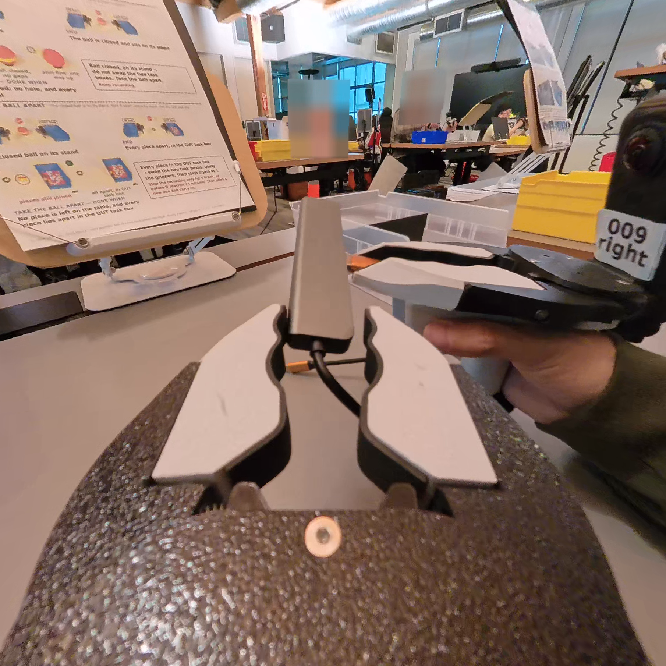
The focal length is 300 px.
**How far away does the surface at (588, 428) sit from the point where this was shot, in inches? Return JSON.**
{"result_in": 6.9}

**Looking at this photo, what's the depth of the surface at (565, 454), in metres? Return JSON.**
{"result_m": 0.223}

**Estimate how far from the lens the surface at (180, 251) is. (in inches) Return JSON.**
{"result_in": 62.3}

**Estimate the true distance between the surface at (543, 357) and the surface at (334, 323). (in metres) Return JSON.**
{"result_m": 0.118}

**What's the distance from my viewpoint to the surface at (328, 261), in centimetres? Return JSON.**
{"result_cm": 16.0}

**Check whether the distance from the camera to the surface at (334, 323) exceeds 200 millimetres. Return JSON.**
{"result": false}

